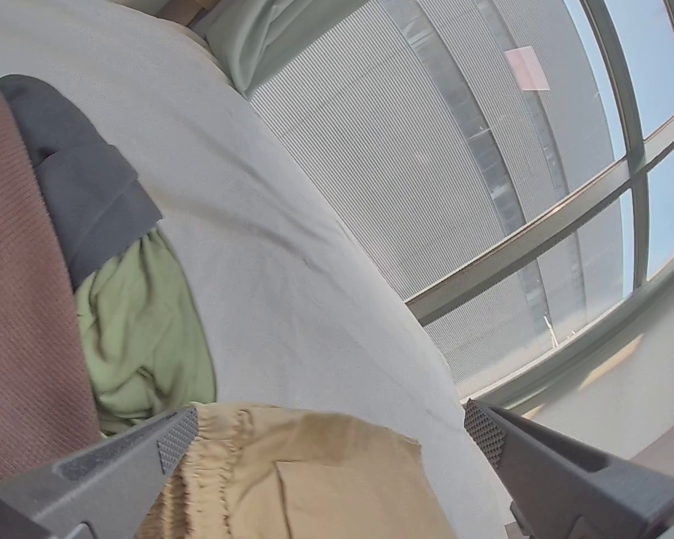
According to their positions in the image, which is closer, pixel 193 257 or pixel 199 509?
pixel 199 509

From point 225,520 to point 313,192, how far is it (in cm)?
90.0

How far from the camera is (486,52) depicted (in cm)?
89.0

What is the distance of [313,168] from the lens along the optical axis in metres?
1.092

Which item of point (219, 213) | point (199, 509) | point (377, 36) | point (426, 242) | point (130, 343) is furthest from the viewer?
point (426, 242)

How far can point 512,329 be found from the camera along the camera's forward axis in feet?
5.213

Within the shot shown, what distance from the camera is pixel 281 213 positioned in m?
0.524

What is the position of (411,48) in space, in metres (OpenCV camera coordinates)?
(0.285, -0.825, 0.886)

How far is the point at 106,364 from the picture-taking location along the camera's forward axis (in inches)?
4.45

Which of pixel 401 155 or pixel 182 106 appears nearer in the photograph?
pixel 182 106

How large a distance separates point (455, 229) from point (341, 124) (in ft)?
2.331

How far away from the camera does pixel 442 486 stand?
1.517ft

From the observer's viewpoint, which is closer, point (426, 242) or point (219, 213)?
point (219, 213)

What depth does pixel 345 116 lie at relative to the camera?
1.000 m

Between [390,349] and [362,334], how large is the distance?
0.471ft

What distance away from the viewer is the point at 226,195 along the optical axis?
362 millimetres

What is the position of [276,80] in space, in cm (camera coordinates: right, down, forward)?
(-21.5, -68.8, 90.5)

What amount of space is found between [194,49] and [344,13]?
0.481 meters

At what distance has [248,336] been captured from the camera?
10.26 inches

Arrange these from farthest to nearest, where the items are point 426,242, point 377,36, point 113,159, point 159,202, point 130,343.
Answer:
point 426,242 → point 377,36 → point 159,202 → point 113,159 → point 130,343

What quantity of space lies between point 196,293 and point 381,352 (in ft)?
1.511

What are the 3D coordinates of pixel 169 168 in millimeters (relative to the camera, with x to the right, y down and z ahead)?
(-180, -109, 268)

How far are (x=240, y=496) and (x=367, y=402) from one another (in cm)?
31.1
